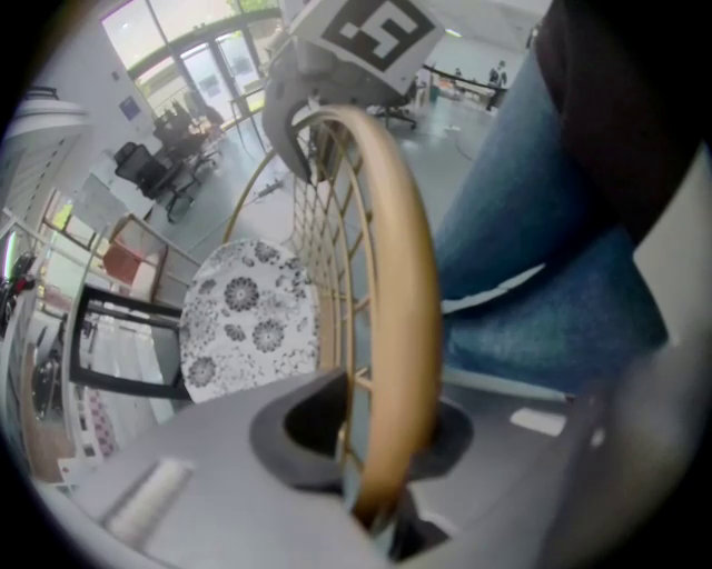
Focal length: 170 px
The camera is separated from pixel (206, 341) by 32 centimetres.
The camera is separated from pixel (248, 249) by 35 centimetres.
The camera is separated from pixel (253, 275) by 36 centimetres.
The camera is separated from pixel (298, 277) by 34 centimetres.
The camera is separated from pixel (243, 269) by 36 centimetres.
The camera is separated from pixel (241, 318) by 34 centimetres.
